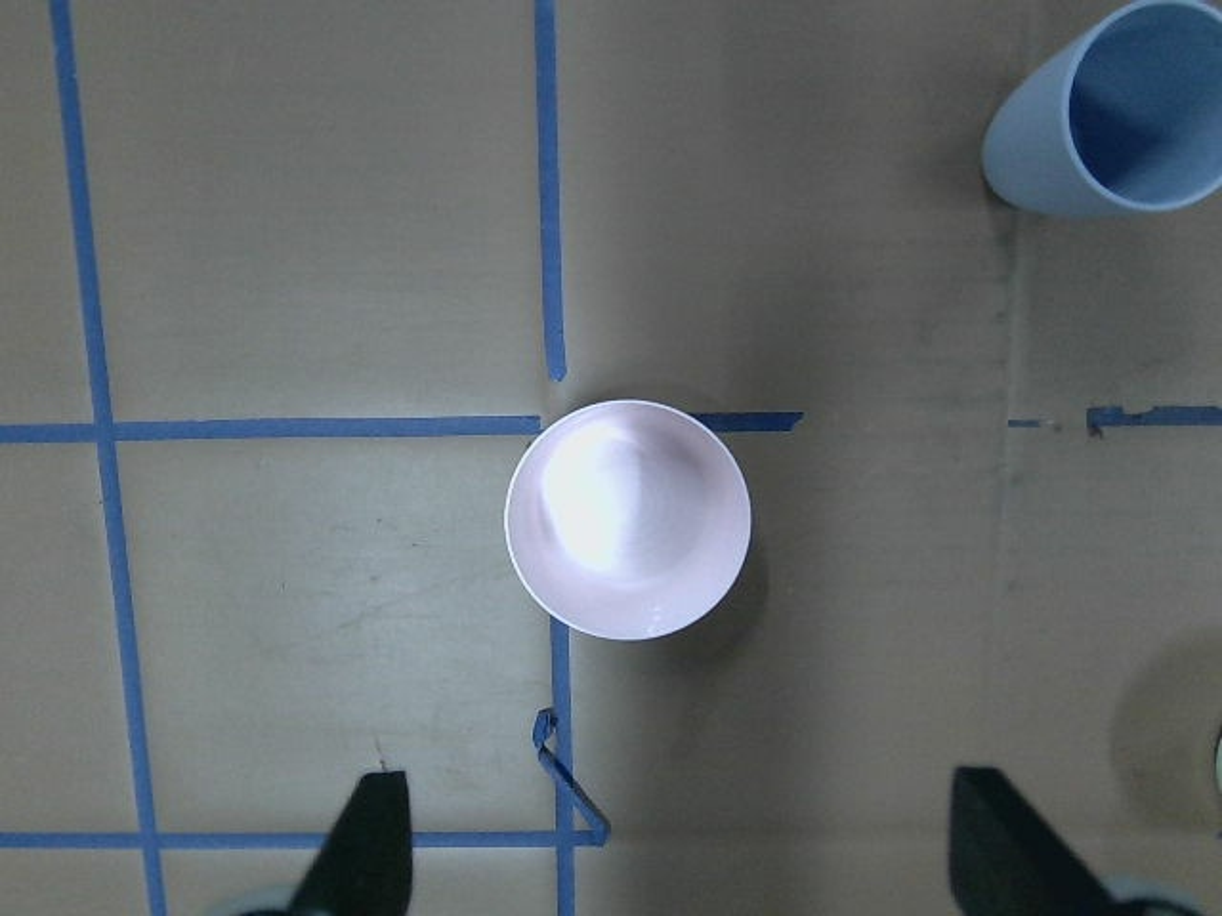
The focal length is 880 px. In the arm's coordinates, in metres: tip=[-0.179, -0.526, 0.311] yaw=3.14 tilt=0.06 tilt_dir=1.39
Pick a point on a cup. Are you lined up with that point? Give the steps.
Cup: pixel (1110, 132)
Spot straight below the gripper: (646, 474)
Gap right in the picture: about 0.219 m
Gap up in the picture: about 0.166 m
Picture right, in the arm's axes = (cos(yaw), sin(yaw)) = (cos(3.14), sin(3.14)) = (-1.000, 0.002)
Picture up, in the arm's axes = (-sin(yaw), cos(yaw)) = (-0.002, -1.000)
Move = gap right * picture right + gap up * picture up = 0.219 * (-1.000, 0.002) + 0.166 * (-0.002, -1.000) = (-0.219, -0.166) m
Goal = tip + move = (-0.179, -0.526) + (-0.219, -0.166) = (-0.398, -0.692) m
Distance to move = sqrt((-0.219)^2 + (-0.166)^2) = 0.275 m
Lined up (within 0.02 m)? 0.275 >= 0.02, so no
